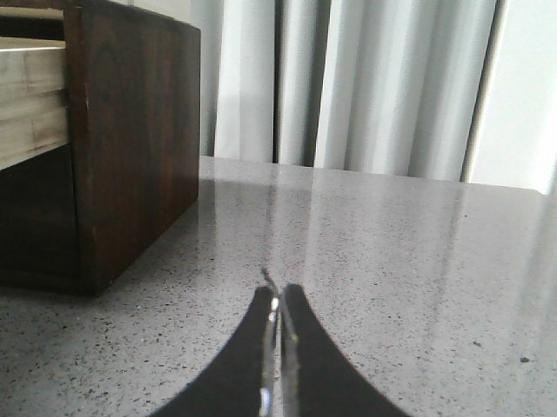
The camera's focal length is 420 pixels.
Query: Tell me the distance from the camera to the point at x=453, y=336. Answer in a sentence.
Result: The camera is separated from the point at x=453, y=336 by 30.2 cm.
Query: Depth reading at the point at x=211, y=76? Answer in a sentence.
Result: The camera is separated from the point at x=211, y=76 by 75.2 cm.
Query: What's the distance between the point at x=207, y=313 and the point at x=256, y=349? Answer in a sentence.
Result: A straight line from the point at x=207, y=313 to the point at x=256, y=349 would be 23.8 cm long.
